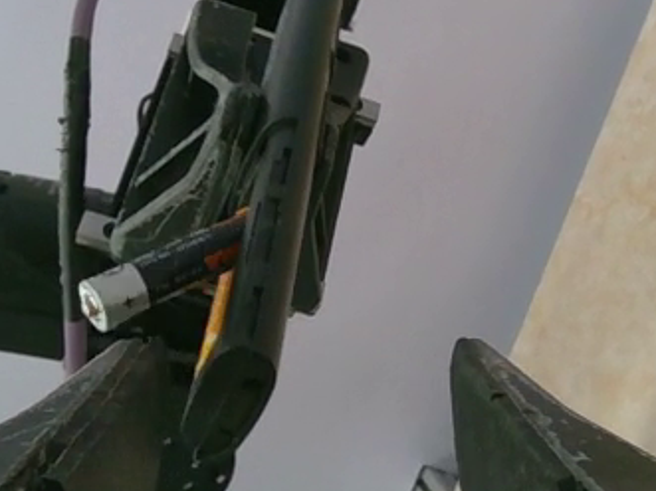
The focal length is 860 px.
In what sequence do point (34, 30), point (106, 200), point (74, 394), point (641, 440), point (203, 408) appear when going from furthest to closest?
point (34, 30)
point (641, 440)
point (106, 200)
point (203, 408)
point (74, 394)

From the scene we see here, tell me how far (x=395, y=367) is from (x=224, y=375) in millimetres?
616

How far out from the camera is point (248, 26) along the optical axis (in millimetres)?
290

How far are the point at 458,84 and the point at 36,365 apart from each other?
417 mm

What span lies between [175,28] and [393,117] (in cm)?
19.1

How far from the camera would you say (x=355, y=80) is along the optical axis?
0.291 metres

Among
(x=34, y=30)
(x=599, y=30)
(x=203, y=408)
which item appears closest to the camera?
(x=203, y=408)

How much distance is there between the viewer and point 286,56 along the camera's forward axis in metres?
0.200

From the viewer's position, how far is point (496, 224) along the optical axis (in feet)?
2.470

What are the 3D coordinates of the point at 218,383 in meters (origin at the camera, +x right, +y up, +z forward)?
(-0.019, -0.024, 0.152)

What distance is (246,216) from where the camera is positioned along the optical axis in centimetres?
17.0

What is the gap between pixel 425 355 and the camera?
760 millimetres

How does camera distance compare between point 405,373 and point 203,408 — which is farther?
point 405,373

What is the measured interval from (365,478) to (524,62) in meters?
0.391

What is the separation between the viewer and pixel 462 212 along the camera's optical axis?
74.5cm

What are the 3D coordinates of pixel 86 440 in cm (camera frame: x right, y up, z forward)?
(-2.8, -2.3, 9.9)

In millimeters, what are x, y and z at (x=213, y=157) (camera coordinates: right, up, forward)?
(-26, 20, 198)

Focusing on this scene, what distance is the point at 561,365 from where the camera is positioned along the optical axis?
2.060 feet

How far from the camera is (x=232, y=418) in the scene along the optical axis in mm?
157

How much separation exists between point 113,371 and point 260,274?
4.0 cm

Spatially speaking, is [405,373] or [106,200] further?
[405,373]

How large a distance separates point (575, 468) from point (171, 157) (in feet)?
0.586
